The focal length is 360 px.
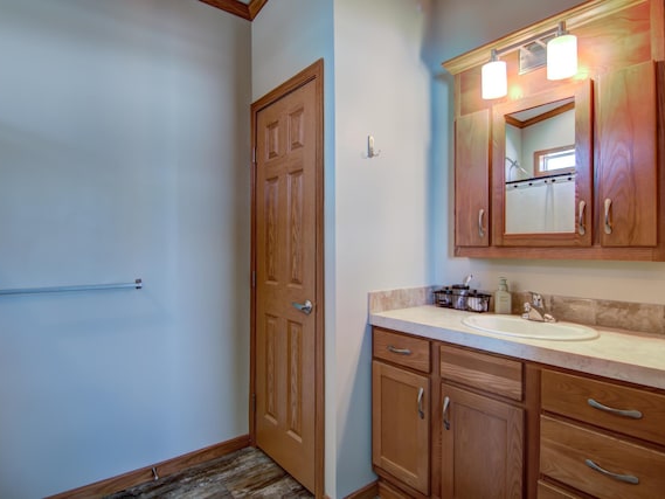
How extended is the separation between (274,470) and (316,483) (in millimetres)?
386

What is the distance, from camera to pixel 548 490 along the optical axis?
1.23m

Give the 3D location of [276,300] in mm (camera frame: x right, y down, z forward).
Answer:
(-324, 295, 2072)

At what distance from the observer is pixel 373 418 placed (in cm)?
180

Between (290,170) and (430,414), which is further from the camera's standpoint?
(290,170)

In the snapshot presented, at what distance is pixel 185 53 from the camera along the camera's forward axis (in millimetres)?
2050

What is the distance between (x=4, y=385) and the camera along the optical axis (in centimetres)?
156

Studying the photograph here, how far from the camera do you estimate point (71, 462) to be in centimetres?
171

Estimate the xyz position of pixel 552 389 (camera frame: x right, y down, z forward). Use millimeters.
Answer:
(728, 466, 1231)

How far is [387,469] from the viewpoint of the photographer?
174cm

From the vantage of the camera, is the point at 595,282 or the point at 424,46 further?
the point at 424,46

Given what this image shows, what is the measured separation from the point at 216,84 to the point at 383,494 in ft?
7.96

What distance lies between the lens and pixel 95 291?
1771mm

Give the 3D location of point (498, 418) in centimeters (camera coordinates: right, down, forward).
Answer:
(61, 63, 137)

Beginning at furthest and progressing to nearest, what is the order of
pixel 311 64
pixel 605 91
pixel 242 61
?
1. pixel 242 61
2. pixel 311 64
3. pixel 605 91

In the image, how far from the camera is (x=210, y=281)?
2.15 m

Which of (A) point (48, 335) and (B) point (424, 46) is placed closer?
(A) point (48, 335)

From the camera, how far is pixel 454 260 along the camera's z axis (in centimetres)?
210

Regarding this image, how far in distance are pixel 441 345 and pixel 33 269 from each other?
1.86 m

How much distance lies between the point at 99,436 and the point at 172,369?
439 mm

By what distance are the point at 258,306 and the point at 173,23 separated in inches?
66.8

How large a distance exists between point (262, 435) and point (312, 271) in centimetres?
115

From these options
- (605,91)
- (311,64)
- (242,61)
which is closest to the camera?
(605,91)
